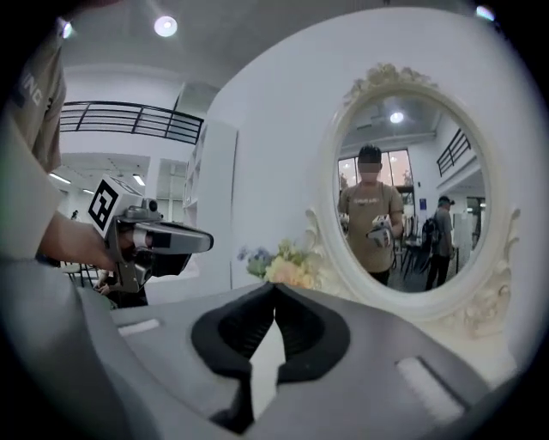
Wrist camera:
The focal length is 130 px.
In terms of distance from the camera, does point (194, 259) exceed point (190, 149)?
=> No.
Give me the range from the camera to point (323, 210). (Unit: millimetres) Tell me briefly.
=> About 406 mm.
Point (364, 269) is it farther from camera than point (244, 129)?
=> No.
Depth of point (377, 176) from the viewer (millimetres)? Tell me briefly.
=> The camera is 329 mm from point (377, 176).
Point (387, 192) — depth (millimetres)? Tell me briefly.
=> About 309 mm from the camera.
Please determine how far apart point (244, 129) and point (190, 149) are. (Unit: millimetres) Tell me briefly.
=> They're about 2348 mm apart.
